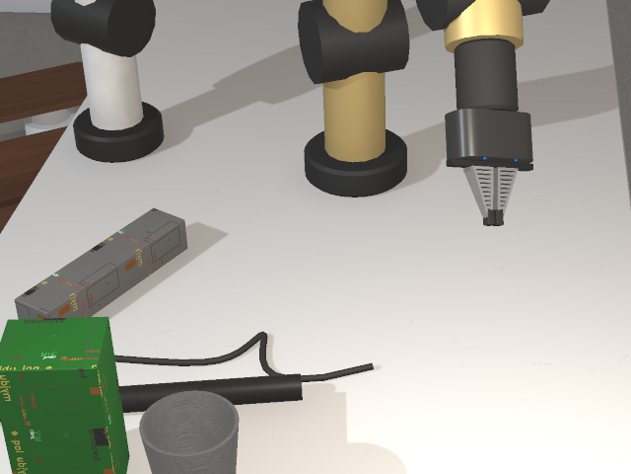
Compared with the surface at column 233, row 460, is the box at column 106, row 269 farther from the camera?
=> Yes.
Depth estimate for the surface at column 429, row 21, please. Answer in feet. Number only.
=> 4.0
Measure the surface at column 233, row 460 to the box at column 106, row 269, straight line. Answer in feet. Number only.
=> 1.2
